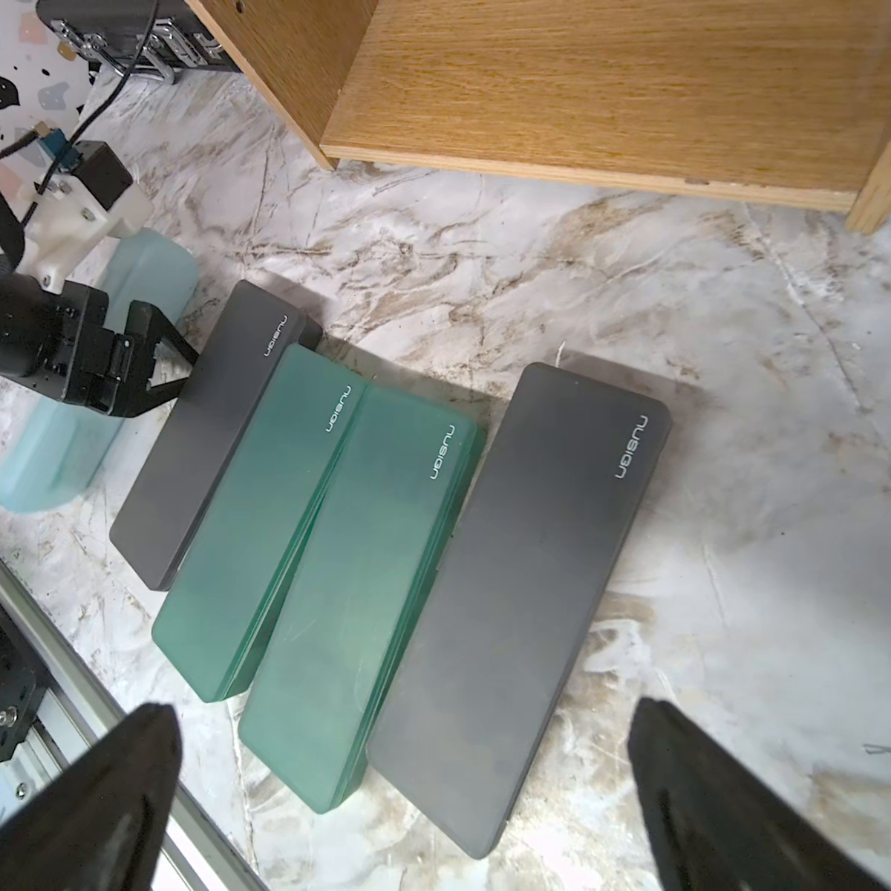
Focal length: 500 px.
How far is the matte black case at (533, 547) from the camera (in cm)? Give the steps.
True size: about 19.3 cm
Endpoints: (424, 813), (602, 383)
Size in the image = sqrt((602 - 424)^2 + (813 - 383)^2) = 465 px
Distance = focal length * true size / size in the image = 500 * 19.3 / 465 = 20.8 cm
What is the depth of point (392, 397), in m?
0.271
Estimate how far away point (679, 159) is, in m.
0.235
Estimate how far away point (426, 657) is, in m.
0.233
